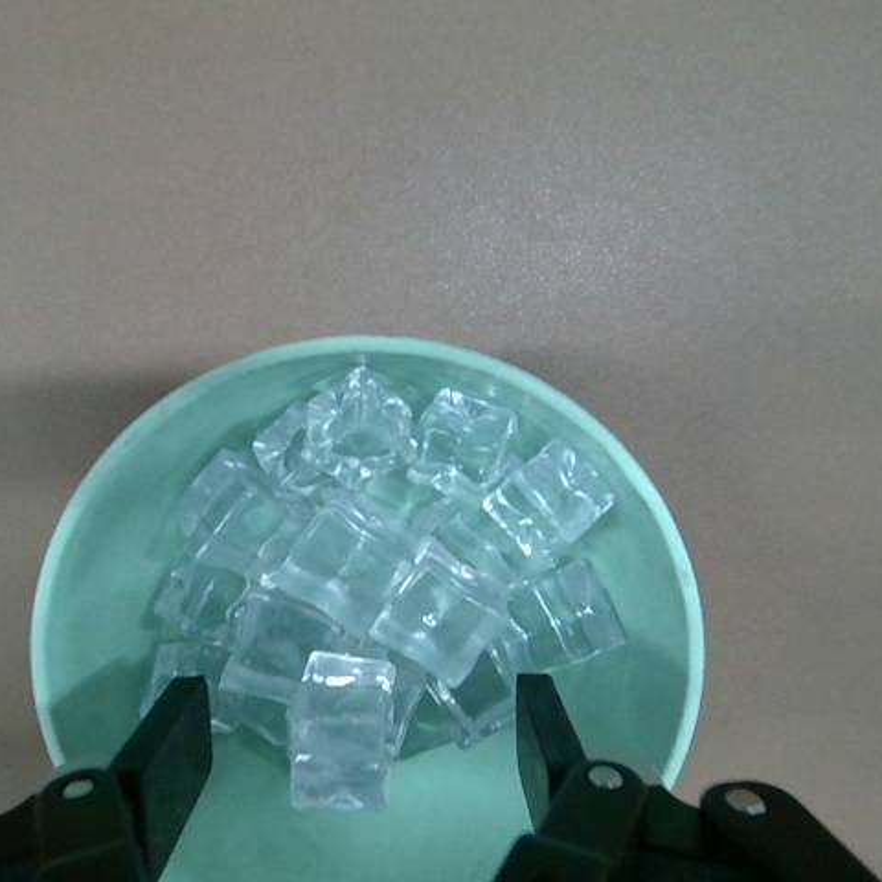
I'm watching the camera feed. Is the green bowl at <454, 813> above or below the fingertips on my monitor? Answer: below
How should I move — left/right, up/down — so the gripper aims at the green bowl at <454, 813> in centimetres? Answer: right: 2.2, then down: 2.8
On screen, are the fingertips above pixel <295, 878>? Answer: yes
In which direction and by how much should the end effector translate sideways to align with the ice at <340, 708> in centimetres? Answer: left: 0.5
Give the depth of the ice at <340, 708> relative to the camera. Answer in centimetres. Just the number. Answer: 16.4
